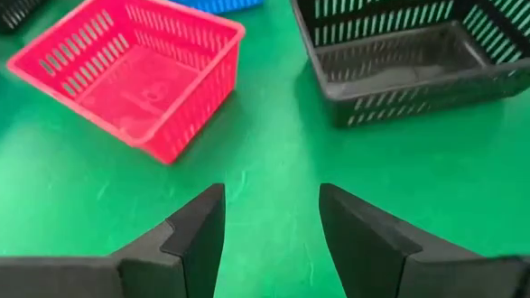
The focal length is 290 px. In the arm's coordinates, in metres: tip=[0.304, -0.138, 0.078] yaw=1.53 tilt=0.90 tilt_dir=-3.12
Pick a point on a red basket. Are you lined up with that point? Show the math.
Red basket: pixel (134, 60)
Going straight down, the gripper lands at: (271, 250)
Error right in the image ≈ -0.125 m
Error up in the image ≈ 0.181 m
Image right, in the arm's axes = (cos(yaw), sin(yaw)) = (cos(1.53), sin(1.53)) = (0.041, 0.999)
Image up, in the arm's axes = (-sin(yaw), cos(yaw)) = (-0.999, 0.041)
Move = error right · image right + error up · image up = -0.125 · (0.041, 0.999) + 0.181 · (-0.999, 0.041) = (-0.186, -0.117) m
New position = tip + move = (0.304, -0.138) + (-0.186, -0.117) = (0.118, -0.255) m
Length of the move = √((-0.186)² + (-0.117)²) = 0.220 m
Lined up (within 0.02 m)? 0.220 ≥ 0.02, so no
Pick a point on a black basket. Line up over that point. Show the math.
Black basket: pixel (418, 45)
Going straight down, the gripper lands at: (271, 250)
Error right in the image ≈ 0.132 m
Error up in the image ≈ 0.161 m
Image right, in the arm's axes = (cos(yaw), sin(yaw)) = (cos(1.53), sin(1.53)) = (0.041, 0.999)
Image up, in the arm's axes = (-sin(yaw), cos(yaw)) = (-0.999, 0.041)
Move = error right · image right + error up · image up = 0.132 · (0.041, 0.999) + 0.161 · (-0.999, 0.041) = (-0.155, 0.138) m
New position = tip + move = (0.304, -0.138) + (-0.155, 0.138) = (0.149, 0.000) m
Length of the move = √((-0.155)² + 0.138²) = 0.208 m
Lined up before the move (within 0.02 m)? 0.208 ≥ 0.02, so no
